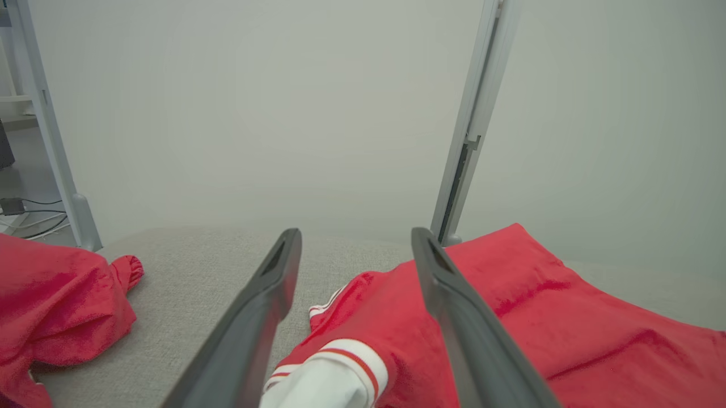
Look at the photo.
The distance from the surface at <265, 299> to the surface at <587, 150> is 83.5 cm.
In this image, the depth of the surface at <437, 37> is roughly 58.2 cm.
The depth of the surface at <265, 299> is 7.4 cm.
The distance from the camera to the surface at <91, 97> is 61.4 cm.
